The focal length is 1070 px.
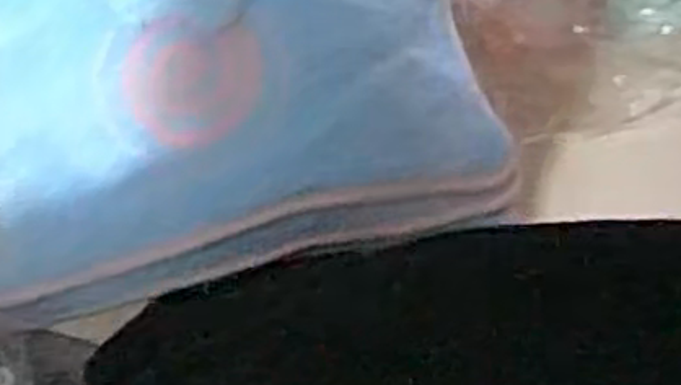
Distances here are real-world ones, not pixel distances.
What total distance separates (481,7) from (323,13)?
1.105ft

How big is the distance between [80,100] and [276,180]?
0.100 m

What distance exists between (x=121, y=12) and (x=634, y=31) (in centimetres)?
49.5

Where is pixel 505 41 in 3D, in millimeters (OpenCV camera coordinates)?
(134, -122, 856)

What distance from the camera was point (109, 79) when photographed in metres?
0.507

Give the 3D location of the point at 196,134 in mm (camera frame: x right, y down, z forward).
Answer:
(-69, -28, 513)

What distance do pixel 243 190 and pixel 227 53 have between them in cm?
6.7

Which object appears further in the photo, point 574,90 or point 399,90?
point 574,90

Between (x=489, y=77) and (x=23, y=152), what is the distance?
1.503 ft

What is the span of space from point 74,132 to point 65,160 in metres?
0.014

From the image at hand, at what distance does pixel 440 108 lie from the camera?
0.560 metres

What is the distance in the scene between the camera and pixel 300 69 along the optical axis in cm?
52.1

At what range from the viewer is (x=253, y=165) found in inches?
20.15

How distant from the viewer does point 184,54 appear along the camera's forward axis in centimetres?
50.9

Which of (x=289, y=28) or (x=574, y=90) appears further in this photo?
(x=574, y=90)

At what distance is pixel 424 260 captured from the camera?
1.325ft

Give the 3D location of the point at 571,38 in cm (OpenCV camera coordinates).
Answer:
(19.2, -12.9, 88.2)

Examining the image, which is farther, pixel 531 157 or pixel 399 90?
pixel 531 157

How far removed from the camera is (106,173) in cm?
51.8

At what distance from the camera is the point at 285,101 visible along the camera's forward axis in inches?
20.35

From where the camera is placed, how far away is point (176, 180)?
0.516 m
